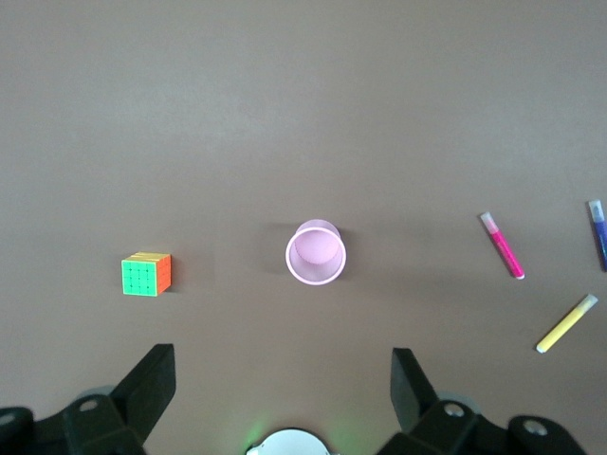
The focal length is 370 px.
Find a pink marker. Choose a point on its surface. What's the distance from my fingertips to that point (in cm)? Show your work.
Where the fingertips would meet: pixel (283, 370), depth ≈ 16.4 cm
Pink marker: pixel (496, 234), depth ≈ 61.3 cm
Forward = object depth − fingertip depth = 61.3 − 16.4 = 44.9 cm
Right of the fingertips ≈ 33.0 cm
Down from the fingertips ≈ -5.7 cm
Total distance = √(forward² + right² + down²) = √(44.9² + 33.0² + (-5.7)²) = 56.0 cm
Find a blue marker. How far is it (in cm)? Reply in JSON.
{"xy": [593, 204], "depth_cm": 60.1}
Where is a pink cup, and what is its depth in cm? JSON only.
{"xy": [315, 255], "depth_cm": 63.8}
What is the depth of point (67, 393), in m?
0.73
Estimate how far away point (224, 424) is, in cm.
72.1
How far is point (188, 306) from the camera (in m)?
0.68
